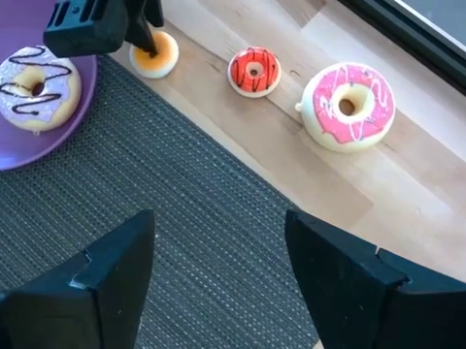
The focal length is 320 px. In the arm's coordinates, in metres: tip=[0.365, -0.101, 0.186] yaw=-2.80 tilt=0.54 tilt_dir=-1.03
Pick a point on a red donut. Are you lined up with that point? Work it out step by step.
Red donut: pixel (254, 71)
Where the gripper would land: (232, 229)
Error right in the image ~ 0.025 m
Error up in the image ~ 0.154 m
Image right, in the arm's axes = (cos(yaw), sin(yaw)) = (cos(-2.80), sin(-2.80)) = (-0.942, -0.335)
Image up, in the arm's axes = (-sin(yaw), cos(yaw)) = (0.335, -0.942)
Move = error right * image right + error up * image up = 0.025 * (-0.942, -0.335) + 0.154 * (0.335, -0.942) = (0.028, -0.153) m
Goal = tip + move = (0.365, -0.101) + (0.028, -0.153) = (0.393, -0.254) m
Length of the move = sqrt(0.028**2 + (-0.153)**2) = 0.156 m
Lined up (within 0.02 m)? 0.156 >= 0.02, so no
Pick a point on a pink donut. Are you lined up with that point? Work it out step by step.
Pink donut: pixel (349, 102)
Where the gripper would land: (232, 229)
Error right in the image ~ 0.112 m
Error up in the image ~ 0.119 m
Image right, in the arm's axes = (cos(yaw), sin(yaw)) = (cos(-2.80), sin(-2.80)) = (-0.942, -0.335)
Image up, in the arm's axes = (-sin(yaw), cos(yaw)) = (0.335, -0.942)
Move = error right * image right + error up * image up = 0.112 * (-0.942, -0.335) + 0.119 * (0.335, -0.942) = (-0.066, -0.150) m
Goal = tip + move = (0.365, -0.101) + (-0.066, -0.150) = (0.299, -0.251) m
Length of the move = sqrt((-0.066)**2 + (-0.150)**2) = 0.164 m
Lined up (within 0.02 m)? 0.164 >= 0.02, so no
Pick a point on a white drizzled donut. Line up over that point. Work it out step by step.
White drizzled donut: pixel (33, 87)
Where the gripper would land: (232, 229)
Error right in the image ~ -0.195 m
Error up in the image ~ 0.138 m
Image right, in the arm's axes = (cos(yaw), sin(yaw)) = (cos(-2.80), sin(-2.80)) = (-0.942, -0.335)
Image up, in the arm's axes = (-sin(yaw), cos(yaw)) = (0.335, -0.942)
Move = error right * image right + error up * image up = -0.195 * (-0.942, -0.335) + 0.138 * (0.335, -0.942) = (0.230, -0.065) m
Goal = tip + move = (0.365, -0.101) + (0.230, -0.065) = (0.595, -0.166) m
Length of the move = sqrt(0.230**2 + (-0.065)**2) = 0.239 m
Lined up to begin with (within 0.02 m)? 0.239 >= 0.02, so no
